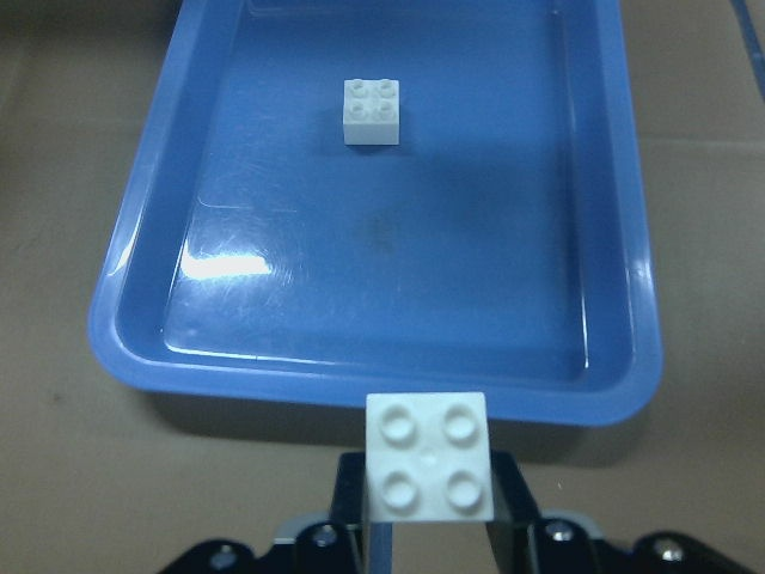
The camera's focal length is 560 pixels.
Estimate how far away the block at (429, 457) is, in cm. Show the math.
Real size ≈ 3.1 cm
Edges: (428, 394), (430, 521)
Size in the image = √((430 − 428)² + (521 − 394)²) = 127 px
Depth = focal length × real size ÷ size in the image = 560 × 3.1 ÷ 127 = 13.7 cm
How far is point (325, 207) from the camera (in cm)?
31.3
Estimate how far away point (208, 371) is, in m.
0.25
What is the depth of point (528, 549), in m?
0.11
